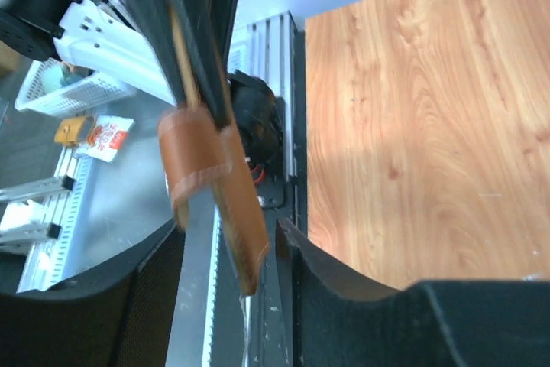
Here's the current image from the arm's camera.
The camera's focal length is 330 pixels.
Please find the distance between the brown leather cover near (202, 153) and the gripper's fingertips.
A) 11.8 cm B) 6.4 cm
B
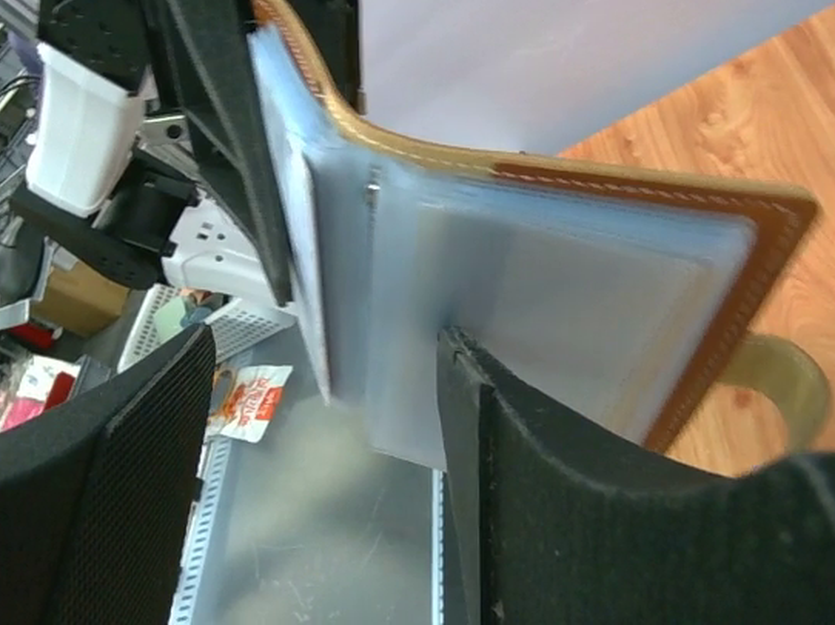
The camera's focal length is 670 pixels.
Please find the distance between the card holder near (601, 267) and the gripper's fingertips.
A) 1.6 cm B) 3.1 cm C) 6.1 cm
C
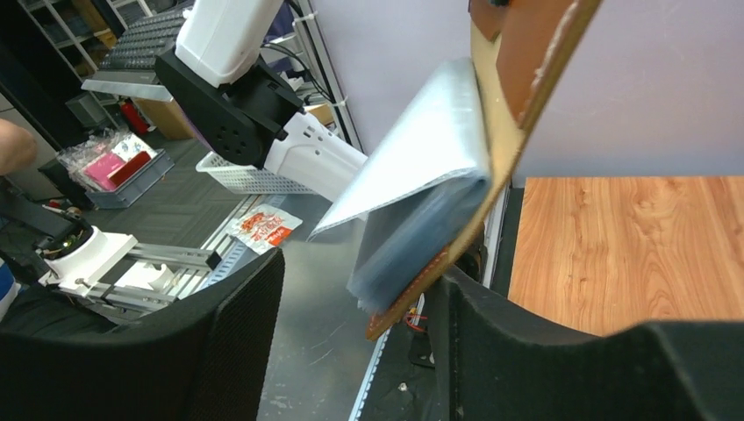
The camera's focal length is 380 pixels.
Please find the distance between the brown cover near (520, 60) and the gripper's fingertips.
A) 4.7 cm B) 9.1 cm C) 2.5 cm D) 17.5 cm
B
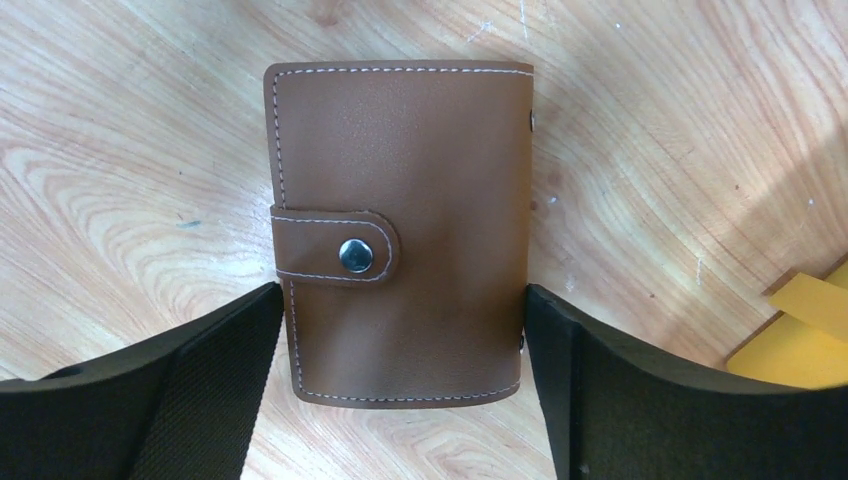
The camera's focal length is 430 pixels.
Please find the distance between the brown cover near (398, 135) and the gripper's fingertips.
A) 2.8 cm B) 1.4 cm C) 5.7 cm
C
